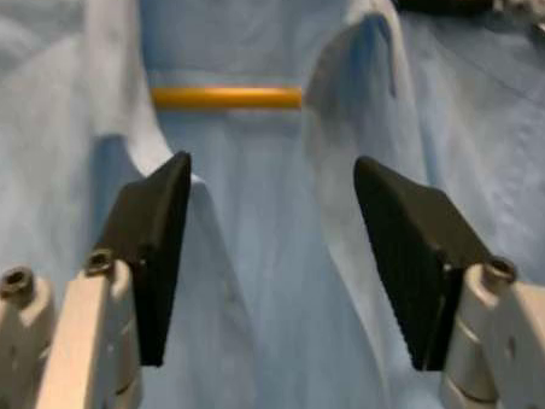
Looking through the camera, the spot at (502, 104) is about 13 inches away.
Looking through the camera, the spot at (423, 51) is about 13 inches away.
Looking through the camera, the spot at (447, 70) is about 13 inches away.
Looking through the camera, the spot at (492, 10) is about 13 inches away.
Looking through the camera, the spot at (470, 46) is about 13 inches away.
